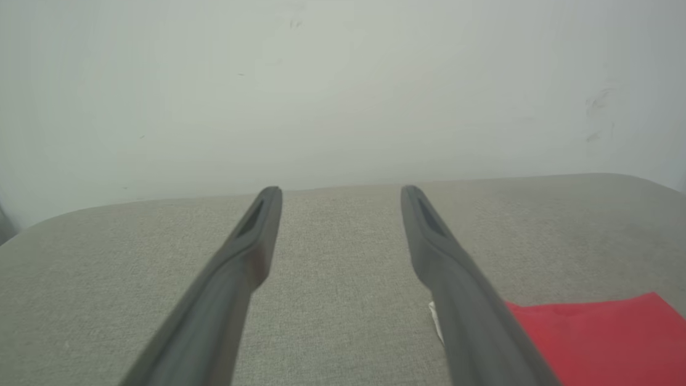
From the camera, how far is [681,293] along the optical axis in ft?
0.92

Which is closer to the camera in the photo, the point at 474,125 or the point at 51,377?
the point at 51,377

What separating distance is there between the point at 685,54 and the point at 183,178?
1239 millimetres

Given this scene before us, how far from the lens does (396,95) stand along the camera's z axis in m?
0.62

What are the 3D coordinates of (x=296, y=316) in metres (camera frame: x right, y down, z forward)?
(-0.040, 0.107, 0.268)

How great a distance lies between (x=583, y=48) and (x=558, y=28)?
88 mm

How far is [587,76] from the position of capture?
0.66 m

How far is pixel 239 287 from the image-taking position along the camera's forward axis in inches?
2.99

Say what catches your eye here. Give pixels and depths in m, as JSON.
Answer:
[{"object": "garment", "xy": [612, 344], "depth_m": 0.236}]

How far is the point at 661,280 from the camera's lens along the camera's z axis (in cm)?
29.6

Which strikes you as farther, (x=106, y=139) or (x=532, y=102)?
(x=532, y=102)

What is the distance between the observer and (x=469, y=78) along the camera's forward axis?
0.62 metres

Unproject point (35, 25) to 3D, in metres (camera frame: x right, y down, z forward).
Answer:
(-0.534, -0.288, 0.488)

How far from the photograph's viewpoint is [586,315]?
0.26 metres

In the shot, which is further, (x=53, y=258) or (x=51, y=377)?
(x=53, y=258)

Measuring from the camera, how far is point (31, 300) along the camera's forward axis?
28.3 centimetres

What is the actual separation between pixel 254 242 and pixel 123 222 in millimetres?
422

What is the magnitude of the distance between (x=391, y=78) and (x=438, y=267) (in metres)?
0.59
